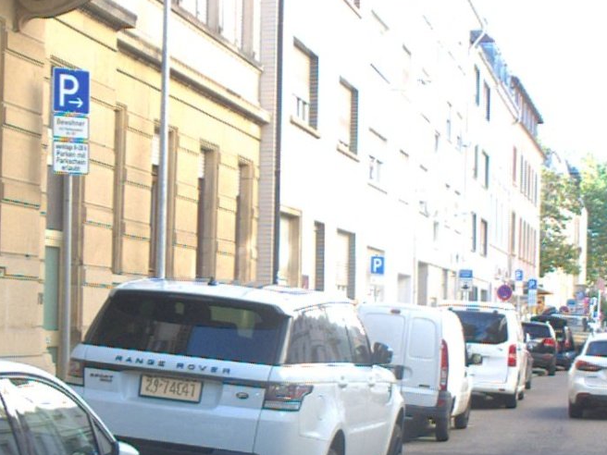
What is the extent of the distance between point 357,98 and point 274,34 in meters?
8.26

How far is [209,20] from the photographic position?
79.2ft

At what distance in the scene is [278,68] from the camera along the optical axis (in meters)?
26.8

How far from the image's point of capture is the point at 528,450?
19274mm

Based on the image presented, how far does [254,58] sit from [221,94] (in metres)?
2.81

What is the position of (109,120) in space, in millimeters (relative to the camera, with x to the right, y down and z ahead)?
(-2294, -1204, 17701)

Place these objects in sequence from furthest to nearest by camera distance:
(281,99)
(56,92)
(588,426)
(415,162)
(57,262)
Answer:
(415,162) → (281,99) → (588,426) → (57,262) → (56,92)

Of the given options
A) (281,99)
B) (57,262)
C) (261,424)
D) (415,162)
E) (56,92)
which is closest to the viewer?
(261,424)

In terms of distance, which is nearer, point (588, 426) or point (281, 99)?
point (588, 426)

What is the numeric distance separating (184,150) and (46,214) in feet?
21.2

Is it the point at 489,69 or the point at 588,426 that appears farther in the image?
the point at 489,69

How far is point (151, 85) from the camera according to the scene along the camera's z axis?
810 inches

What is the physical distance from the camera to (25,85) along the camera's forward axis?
14391 mm

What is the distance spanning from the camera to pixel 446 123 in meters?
53.8

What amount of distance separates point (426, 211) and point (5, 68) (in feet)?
114

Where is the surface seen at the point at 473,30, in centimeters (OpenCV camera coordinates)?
(639, -713, 5847)

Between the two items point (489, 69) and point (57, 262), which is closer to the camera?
point (57, 262)

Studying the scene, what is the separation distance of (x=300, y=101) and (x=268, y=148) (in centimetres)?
333

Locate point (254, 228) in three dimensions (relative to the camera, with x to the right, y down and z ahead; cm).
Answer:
(-86, 3, 2629)

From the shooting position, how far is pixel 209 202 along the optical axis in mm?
23985

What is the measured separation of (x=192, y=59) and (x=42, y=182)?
26.3ft

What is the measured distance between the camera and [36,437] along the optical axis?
5857mm

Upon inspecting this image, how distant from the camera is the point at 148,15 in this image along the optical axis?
2053 cm
